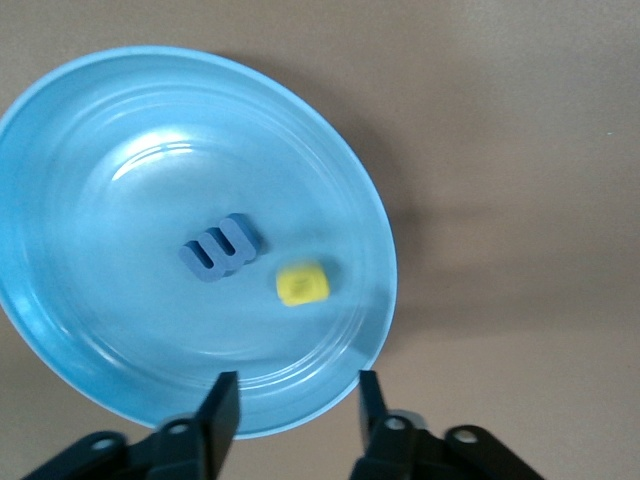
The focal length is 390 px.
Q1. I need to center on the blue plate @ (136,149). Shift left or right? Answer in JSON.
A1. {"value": "left"}

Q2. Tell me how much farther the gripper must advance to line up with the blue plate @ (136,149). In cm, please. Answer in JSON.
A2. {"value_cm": 2.5}

